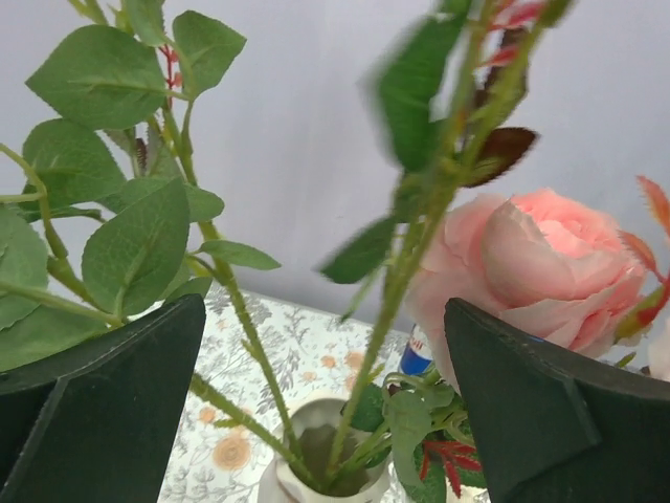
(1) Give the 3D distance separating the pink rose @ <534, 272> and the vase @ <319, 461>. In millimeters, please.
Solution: Around 181 millimeters.
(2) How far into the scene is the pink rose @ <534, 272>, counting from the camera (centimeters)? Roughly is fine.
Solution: Looks like 11 centimeters.
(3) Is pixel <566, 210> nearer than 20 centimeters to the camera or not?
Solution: yes
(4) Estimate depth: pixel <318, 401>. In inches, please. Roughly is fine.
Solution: I'd say 10 inches.
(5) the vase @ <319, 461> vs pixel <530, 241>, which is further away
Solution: Probably the vase @ <319, 461>.
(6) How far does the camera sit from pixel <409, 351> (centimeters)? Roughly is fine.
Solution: Somewhere near 53 centimeters.
